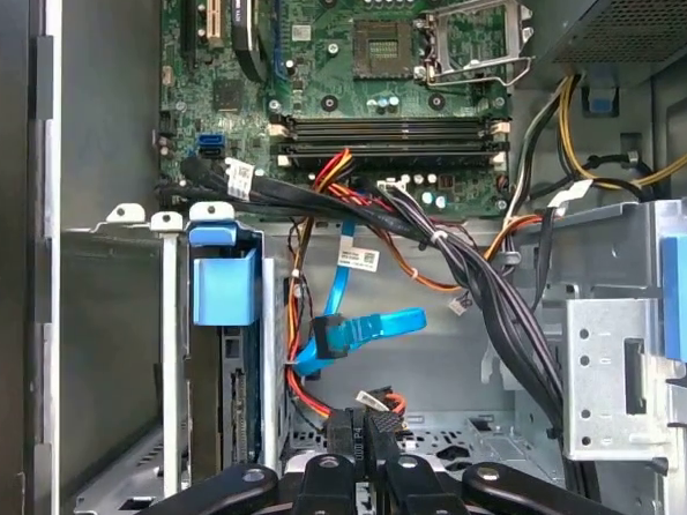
(1) What's the 3D distance the spot at x=10, y=69 to the spot at x=68, y=230?
Solution: 6.1 cm
(2) How far off is the spot at x=495, y=219 from whoever took this picture?
Solution: 32.7 cm
(3) 30 cm — is the spot at x=15, y=238 closer than that to the camera?
Solution: yep
(4) Can you tell how far the spot at x=245, y=208 is from the camera?
Solution: 25.8 cm
(5) How distant is the spot at x=495, y=219 from the spot at x=383, y=133?
Solution: 10.0 cm
(6) What distance is the spot at x=374, y=34 from the camera at?
Solution: 32.3 cm
(7) What distance is the spot at x=10, y=69 from the camera at?
Solution: 16.2 cm
(8) the camera and the spot at x=68, y=230 less than 30 cm apart?
Solution: yep
